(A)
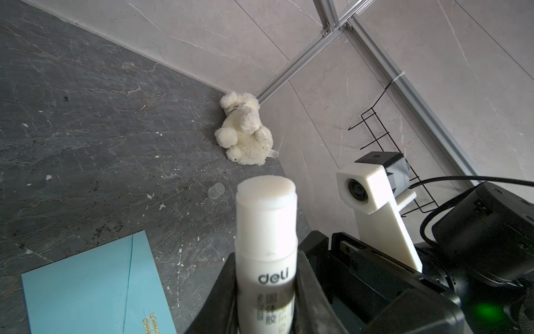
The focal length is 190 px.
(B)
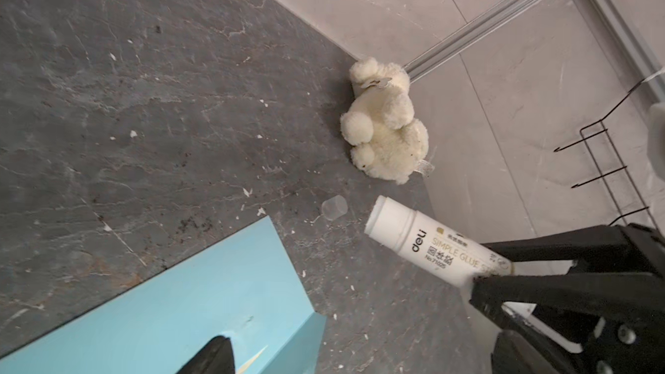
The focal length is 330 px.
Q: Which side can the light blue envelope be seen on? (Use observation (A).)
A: left
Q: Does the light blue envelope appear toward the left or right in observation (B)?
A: left
